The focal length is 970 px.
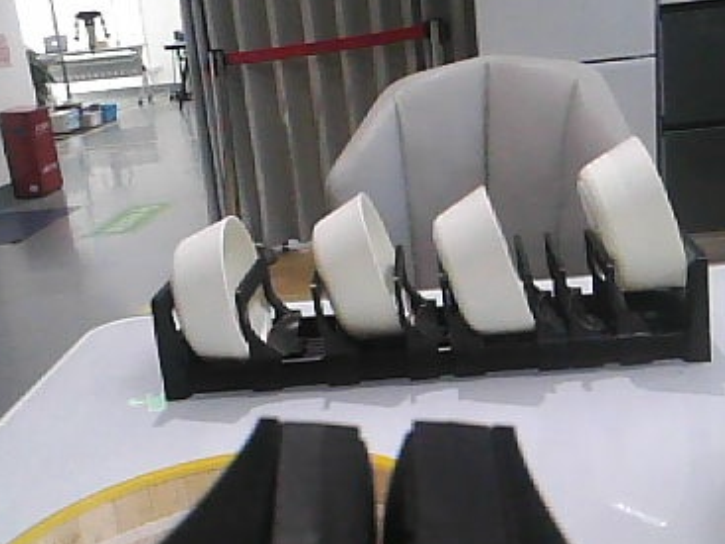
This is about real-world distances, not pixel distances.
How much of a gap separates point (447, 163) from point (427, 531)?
1531 mm

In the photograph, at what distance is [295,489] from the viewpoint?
99 mm

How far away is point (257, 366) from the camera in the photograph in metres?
0.730

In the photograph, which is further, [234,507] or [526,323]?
[526,323]

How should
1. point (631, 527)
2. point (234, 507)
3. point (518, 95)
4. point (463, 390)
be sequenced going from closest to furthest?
1. point (234, 507)
2. point (631, 527)
3. point (463, 390)
4. point (518, 95)

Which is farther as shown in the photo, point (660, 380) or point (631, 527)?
point (660, 380)

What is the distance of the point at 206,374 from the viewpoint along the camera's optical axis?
737 mm

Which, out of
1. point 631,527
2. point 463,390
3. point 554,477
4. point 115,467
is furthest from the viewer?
point 463,390

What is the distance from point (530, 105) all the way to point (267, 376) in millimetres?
964

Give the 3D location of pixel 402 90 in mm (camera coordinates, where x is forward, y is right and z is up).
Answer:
(1617, 66, 304)

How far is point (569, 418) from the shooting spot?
0.633m

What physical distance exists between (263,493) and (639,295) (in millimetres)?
654

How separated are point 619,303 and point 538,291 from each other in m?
0.085

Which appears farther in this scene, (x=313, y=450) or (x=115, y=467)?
(x=115, y=467)

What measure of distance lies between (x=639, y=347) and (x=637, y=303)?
0.119ft

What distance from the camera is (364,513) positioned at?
0.096 metres

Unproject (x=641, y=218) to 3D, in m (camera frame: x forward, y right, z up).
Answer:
(0.690, 0.199, 0.038)

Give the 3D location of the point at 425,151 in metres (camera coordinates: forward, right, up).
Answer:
(1.602, 0.105, 0.200)

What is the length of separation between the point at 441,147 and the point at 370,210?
84.3cm

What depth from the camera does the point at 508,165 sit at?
157.5 cm

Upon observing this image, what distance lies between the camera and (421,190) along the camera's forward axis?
1.604 metres

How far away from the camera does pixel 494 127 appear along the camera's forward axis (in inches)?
62.90

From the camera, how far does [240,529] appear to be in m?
0.090
